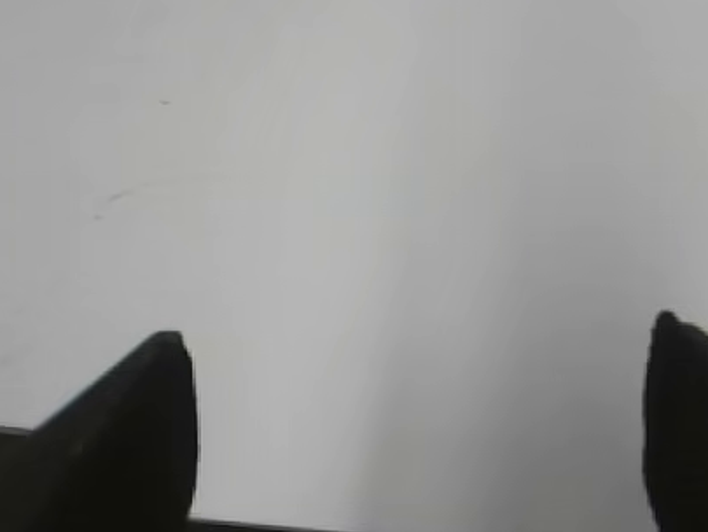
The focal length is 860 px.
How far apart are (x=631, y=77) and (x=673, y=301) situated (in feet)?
0.364

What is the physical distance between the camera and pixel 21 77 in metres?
0.407

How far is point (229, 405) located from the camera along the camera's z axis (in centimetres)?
34.2

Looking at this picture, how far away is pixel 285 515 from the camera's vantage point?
324mm

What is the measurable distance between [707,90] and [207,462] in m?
0.271

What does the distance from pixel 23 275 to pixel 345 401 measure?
143 millimetres

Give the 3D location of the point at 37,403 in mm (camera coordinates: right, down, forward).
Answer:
(-120, 52, 347)

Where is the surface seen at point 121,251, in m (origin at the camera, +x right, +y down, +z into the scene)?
(-0.096, -0.007, 0.370)

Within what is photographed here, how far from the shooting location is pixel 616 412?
1.082 ft

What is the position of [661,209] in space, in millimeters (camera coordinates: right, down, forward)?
(133, -24, 361)

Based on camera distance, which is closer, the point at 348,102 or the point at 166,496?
the point at 166,496

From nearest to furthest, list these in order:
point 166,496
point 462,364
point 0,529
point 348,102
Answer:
point 0,529
point 166,496
point 462,364
point 348,102

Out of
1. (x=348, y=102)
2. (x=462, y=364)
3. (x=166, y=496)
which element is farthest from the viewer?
(x=348, y=102)

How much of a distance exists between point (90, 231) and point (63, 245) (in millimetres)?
12

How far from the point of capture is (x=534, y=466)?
0.324 m

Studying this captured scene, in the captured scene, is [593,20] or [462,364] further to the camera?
[593,20]

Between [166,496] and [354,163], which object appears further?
[354,163]

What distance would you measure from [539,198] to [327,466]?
142 millimetres

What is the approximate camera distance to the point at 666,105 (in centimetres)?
38.0

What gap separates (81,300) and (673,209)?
0.822 feet

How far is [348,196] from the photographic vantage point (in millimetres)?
373

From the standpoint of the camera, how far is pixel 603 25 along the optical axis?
39.9 centimetres

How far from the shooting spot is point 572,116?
0.381 m
